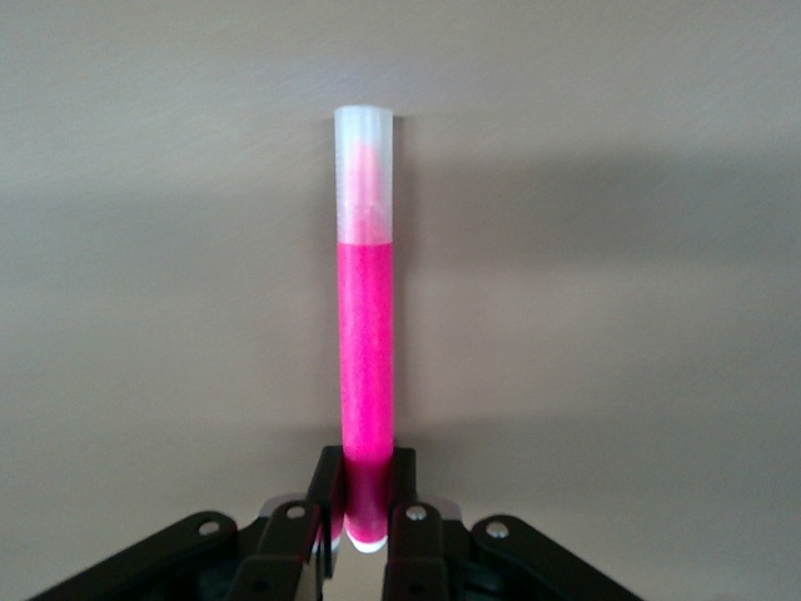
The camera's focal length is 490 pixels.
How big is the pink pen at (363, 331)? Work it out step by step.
Actual size ~ 12.8 cm
Edges: (363, 105), (363, 551)
Size in pixels = 551 - 105 = 446 px
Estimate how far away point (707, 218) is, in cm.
13.3
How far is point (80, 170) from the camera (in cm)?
14.8
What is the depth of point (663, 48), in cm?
12.3
